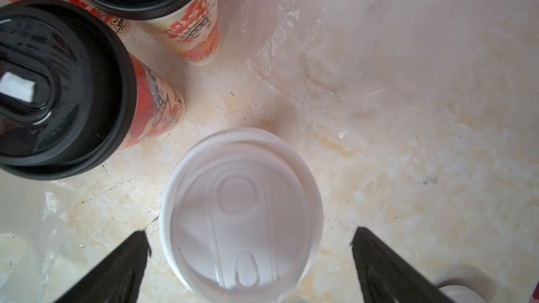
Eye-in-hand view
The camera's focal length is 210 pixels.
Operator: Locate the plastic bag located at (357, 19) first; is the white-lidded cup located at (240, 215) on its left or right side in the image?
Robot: Left.
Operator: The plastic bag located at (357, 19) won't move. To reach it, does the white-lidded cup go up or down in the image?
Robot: Up.
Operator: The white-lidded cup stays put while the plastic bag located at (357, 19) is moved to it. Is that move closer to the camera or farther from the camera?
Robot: Closer.
